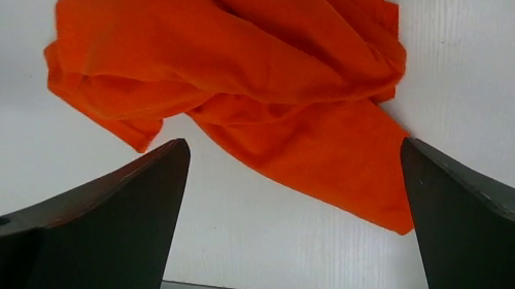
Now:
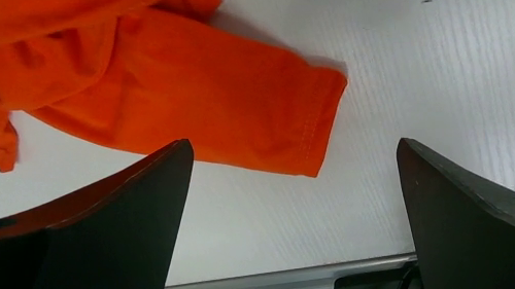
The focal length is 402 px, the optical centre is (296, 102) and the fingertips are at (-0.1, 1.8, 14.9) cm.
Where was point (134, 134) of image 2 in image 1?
[283, 166]
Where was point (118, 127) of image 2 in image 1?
[274, 158]
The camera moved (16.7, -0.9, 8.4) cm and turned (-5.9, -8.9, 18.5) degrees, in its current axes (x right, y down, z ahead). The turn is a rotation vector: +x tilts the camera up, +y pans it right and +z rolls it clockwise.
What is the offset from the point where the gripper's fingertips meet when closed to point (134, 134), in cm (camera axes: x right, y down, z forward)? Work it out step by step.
In image 1: (283, 166)
Lens distortion: small
Without the rotation = (283, 166) rotated by (5.9, 8.9, -18.5) degrees = (359, 116)
Shift in x = 359 - 134 = 225 px
Pixels from centre = 359 - 296 = 63 px
Depth = (focal length · move right - pixels from centre · move ahead) / shift = (402 · 16.7 - 63 · 8.4) / 225 = (6713.4 - 529.2) / 225 = 6184.2 / 225 = 27.5 cm
Right of the camera = (x - centre x) · depth / focal length = (134 - 296) · 27.5 / 402 = -11.1 cm
Down from the camera = (y - centre y) · depth / focal length = (134 - 102) · 27.5 / 402 = 2.2 cm
Offset = (right, down, depth) - fingertips = (-11.1, 2.2, 27.5) - (-0.1, 1.8, 14.9) = (-11.0, 0.4, 12.6) cm
Between the fingers? no
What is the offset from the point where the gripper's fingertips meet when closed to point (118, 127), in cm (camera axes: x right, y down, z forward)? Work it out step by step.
In image 1: (274, 158)
Lens distortion: small
Without the rotation = (274, 158) rotated by (5.9, 8.9, -18.5) degrees = (348, 111)
Shift in x = 348 - 118 = 230 px
Pixels from centre = 348 - 296 = 52 px
Depth = (focal length · move right - pixels from centre · move ahead) / shift = (402 · 16.7 - 52 · 8.4) / 230 = (6713.4 - 436.8) / 230 = 6276.6 / 230 = 27.3 cm
Right of the camera = (x - centre x) · depth / focal length = (118 - 296) · 27.3 / 402 = -12.1 cm
Down from the camera = (y - centre y) · depth / focal length = (127 - 102) · 27.3 / 402 = 1.7 cm
Offset = (right, down, depth) - fingertips = (-12.1, 1.7, 27.3) - (-0.1, 1.8, 14.9) = (-12.0, -0.1, 12.4) cm
Between the fingers? no
